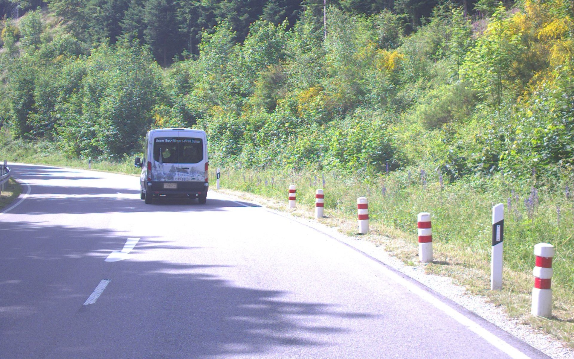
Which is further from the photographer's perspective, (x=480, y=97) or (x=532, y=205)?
(x=480, y=97)

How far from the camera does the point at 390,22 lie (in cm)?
6741

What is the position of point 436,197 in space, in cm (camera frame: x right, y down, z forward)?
(349, 51, 2369)

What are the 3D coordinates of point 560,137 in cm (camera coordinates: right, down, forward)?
(674, -94, 2509)

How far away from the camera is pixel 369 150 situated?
123 feet

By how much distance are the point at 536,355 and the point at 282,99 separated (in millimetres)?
57375

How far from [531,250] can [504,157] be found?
924cm

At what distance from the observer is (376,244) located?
60.4 feet

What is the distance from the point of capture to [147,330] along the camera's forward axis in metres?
9.41

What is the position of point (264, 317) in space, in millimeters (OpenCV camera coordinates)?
(-198, 1365, 9957)

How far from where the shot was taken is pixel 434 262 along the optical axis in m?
14.6

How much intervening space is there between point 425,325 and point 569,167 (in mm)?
12311

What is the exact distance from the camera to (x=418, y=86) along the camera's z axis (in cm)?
5308

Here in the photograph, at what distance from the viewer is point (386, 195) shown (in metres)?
28.2

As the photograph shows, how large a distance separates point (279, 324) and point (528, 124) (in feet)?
60.1

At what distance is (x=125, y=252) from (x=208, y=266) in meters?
2.55

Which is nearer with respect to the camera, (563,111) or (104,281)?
(104,281)

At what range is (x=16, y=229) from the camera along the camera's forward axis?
73.3ft

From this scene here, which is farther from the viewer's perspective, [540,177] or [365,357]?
[540,177]

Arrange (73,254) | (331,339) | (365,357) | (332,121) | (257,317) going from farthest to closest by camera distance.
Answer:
(332,121)
(73,254)
(257,317)
(331,339)
(365,357)

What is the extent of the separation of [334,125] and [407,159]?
47.4ft

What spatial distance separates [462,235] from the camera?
756 inches

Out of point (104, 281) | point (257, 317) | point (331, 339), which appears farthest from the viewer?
point (104, 281)
